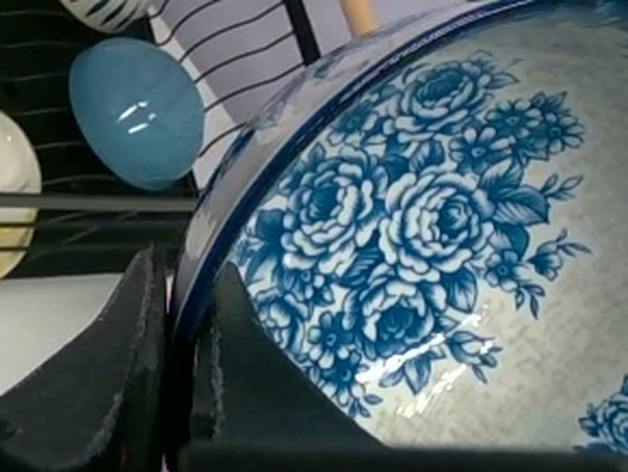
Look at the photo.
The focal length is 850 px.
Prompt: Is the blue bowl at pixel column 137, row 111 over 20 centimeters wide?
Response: no

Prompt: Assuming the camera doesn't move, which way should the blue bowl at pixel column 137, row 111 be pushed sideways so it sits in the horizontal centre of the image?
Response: right

